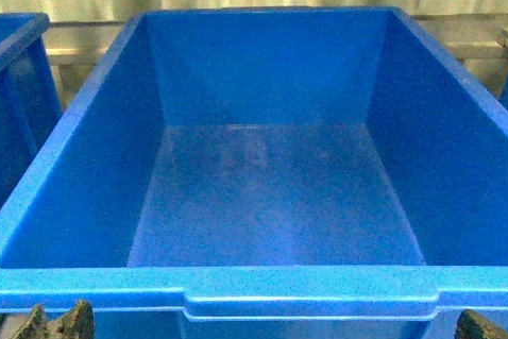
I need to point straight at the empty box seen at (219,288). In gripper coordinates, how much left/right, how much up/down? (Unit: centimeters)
left: 1.8 / down: 5.4
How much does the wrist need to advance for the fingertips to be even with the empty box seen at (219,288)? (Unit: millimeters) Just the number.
78
